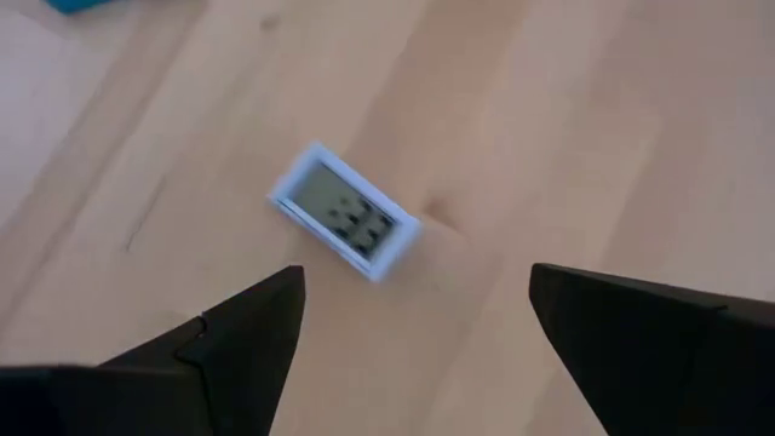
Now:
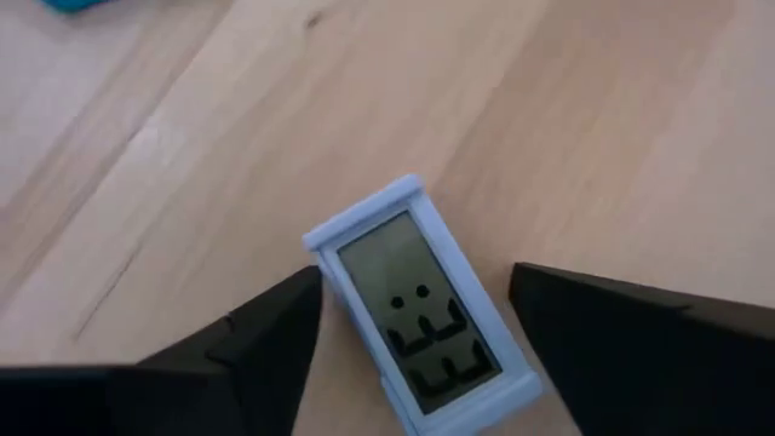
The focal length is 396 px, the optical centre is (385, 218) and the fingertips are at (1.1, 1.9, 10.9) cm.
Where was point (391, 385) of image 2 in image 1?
[348, 255]
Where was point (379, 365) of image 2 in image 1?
[334, 245]
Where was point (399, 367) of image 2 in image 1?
[347, 244]
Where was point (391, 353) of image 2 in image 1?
[340, 239]
